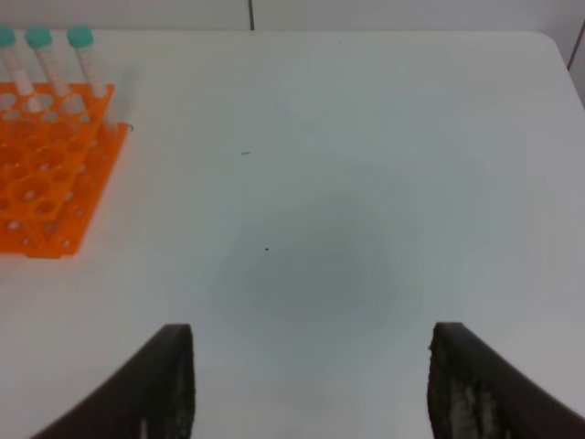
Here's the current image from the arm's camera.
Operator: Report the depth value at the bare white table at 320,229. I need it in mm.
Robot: I'd estimate 476 millimetres.
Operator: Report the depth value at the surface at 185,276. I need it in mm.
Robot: I'd estimate 445 millimetres.
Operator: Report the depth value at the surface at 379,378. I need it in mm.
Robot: I'd estimate 388 millimetres.
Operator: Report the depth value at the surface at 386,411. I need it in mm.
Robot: I'd estimate 373 millimetres.
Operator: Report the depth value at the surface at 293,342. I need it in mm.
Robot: I'd estimate 406 millimetres.
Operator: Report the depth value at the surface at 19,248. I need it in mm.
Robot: I'd estimate 459 millimetres.
